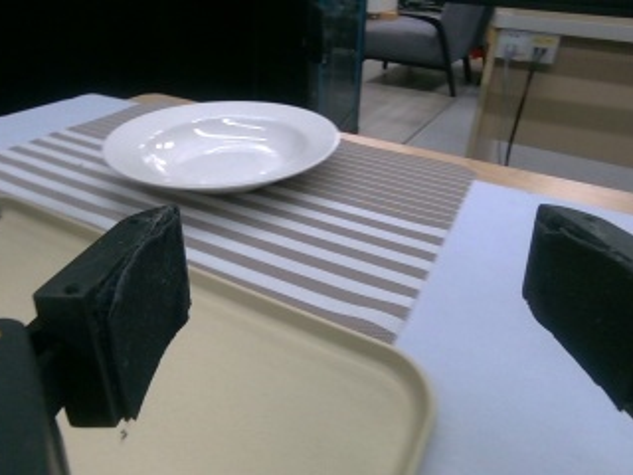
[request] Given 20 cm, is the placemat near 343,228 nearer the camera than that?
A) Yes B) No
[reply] B
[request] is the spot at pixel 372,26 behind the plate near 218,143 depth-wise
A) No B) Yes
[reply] B
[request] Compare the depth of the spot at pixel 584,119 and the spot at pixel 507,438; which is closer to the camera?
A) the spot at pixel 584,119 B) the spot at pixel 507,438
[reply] B
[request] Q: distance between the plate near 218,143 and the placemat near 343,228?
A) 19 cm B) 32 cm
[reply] A
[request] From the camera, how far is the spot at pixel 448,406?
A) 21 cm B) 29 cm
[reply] A
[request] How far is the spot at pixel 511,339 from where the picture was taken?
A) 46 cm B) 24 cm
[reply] B
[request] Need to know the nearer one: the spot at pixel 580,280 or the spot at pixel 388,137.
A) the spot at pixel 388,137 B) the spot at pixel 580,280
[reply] B
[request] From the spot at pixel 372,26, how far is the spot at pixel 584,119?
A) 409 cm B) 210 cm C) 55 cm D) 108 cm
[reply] B
